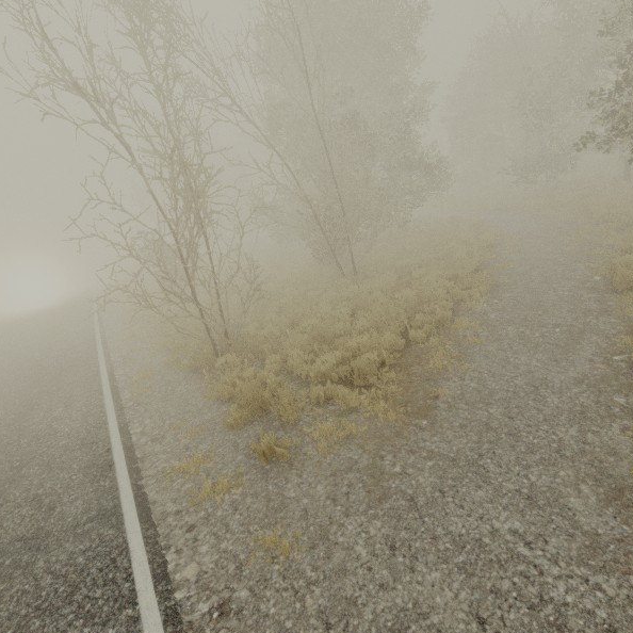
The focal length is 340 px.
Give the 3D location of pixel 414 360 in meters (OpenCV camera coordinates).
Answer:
(2.23, 1.02, 7.74)

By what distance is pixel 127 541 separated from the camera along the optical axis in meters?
4.48

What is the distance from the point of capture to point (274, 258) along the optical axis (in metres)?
22.5

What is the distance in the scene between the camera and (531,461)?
15.2ft

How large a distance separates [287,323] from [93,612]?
26.8 ft

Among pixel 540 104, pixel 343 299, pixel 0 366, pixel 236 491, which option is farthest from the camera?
pixel 540 104

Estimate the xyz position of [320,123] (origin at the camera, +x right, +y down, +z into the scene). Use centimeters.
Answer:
(15, -727, 1302)

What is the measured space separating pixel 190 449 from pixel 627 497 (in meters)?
6.42

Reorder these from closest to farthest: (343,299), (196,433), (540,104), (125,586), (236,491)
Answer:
(125,586), (236,491), (196,433), (343,299), (540,104)

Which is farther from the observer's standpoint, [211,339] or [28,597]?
[211,339]

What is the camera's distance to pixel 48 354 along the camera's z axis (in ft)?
43.8

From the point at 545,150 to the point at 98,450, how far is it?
27949 millimetres

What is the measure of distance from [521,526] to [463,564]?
2.78 feet

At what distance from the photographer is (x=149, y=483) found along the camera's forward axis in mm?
5610

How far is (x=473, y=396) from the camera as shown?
20.1 ft

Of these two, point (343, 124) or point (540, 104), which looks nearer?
point (343, 124)

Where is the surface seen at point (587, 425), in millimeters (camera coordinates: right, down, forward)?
(4017, 1623, 4970)

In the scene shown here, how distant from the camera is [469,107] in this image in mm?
28456

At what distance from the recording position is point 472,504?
4089 mm

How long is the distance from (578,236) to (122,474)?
1658 centimetres

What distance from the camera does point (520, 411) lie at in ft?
18.2

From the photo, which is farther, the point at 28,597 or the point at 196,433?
the point at 196,433

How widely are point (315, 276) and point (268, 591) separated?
509 inches
